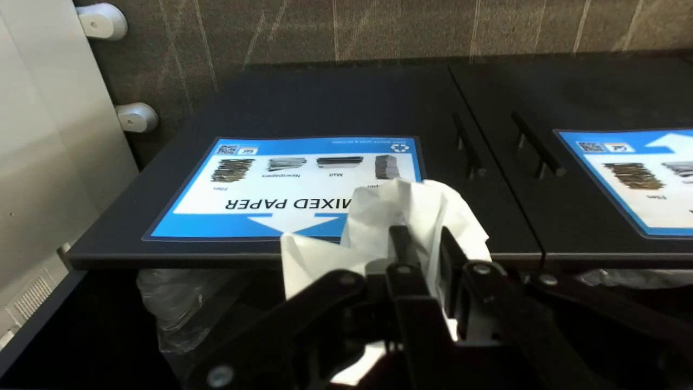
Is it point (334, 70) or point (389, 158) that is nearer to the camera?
point (389, 158)

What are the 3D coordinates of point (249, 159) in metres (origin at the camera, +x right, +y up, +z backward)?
(-0.129, 0.050, -0.523)

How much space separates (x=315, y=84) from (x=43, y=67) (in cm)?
58.3

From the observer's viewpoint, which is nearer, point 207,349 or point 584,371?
point 584,371

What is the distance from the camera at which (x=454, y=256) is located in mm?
140

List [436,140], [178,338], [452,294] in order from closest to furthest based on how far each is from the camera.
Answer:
[452,294], [178,338], [436,140]

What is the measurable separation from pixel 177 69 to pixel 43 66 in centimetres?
26.7

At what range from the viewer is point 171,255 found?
14.87 inches

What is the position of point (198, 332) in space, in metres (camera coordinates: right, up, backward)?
(-0.189, -0.171, -0.501)

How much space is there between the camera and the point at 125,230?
40.9cm

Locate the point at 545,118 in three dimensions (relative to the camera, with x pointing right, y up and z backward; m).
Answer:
(0.293, 0.117, -0.590)

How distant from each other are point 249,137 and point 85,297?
0.950ft

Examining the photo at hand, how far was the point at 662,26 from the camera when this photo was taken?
0.833m

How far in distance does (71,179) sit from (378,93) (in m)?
0.748

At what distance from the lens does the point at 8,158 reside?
0.763 meters

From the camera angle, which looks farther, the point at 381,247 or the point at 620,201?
the point at 620,201

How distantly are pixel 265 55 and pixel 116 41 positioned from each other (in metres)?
0.359

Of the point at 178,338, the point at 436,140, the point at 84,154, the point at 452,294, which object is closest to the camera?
the point at 452,294

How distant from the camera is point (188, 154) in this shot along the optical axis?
1.776 ft

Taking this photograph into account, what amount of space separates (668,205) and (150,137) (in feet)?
3.733

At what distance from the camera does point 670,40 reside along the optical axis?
84.7cm

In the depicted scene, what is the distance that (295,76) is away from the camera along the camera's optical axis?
2.661 feet

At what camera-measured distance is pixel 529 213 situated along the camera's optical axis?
15.88 inches
